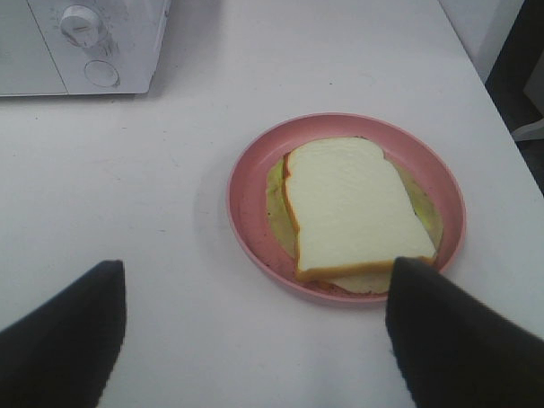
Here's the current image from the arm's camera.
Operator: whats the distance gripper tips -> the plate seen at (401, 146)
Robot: 36.7cm.
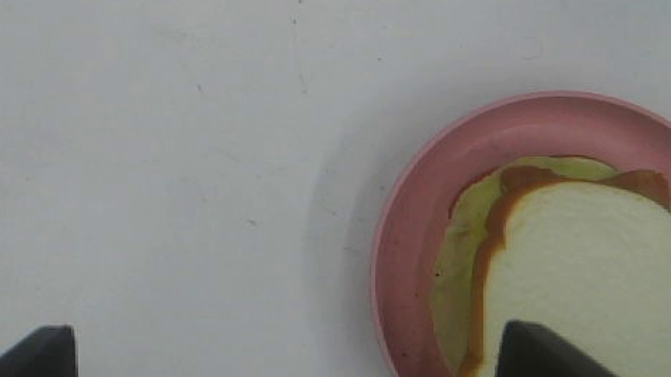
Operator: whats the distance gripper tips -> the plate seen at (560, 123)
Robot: 31.6cm.
